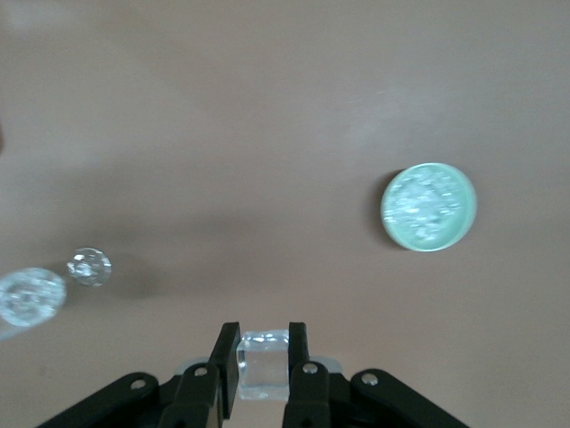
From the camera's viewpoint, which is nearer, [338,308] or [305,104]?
[305,104]

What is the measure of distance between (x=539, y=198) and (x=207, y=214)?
0.550 meters

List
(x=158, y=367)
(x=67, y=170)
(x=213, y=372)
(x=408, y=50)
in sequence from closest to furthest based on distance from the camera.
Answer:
1. (x=213, y=372)
2. (x=408, y=50)
3. (x=67, y=170)
4. (x=158, y=367)

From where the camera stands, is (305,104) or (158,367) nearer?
(305,104)

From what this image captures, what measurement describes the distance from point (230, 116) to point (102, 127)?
0.216m

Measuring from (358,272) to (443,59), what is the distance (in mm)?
368

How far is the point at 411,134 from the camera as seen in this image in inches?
22.01

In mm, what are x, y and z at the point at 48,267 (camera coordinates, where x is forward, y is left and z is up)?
(611, 418, -94)

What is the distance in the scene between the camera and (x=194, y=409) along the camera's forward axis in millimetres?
91

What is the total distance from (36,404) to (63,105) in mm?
548

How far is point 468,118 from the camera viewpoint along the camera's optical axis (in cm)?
55.3

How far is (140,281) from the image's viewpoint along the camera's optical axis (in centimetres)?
60.8

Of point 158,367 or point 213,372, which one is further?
point 158,367

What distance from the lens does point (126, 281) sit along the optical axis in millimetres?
609

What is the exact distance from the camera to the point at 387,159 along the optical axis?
0.566 m

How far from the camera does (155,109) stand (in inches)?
22.39

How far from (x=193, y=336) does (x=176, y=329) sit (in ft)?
0.108

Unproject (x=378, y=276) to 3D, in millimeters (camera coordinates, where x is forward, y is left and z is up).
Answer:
(591, -159, -106)

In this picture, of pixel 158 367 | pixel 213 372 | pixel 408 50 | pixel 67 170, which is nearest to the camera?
pixel 213 372

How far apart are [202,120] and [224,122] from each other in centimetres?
3.7

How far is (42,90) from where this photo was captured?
0.571 metres

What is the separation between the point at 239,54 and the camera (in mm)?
553

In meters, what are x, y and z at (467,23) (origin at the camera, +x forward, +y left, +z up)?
(0.534, -0.283, 0.295)
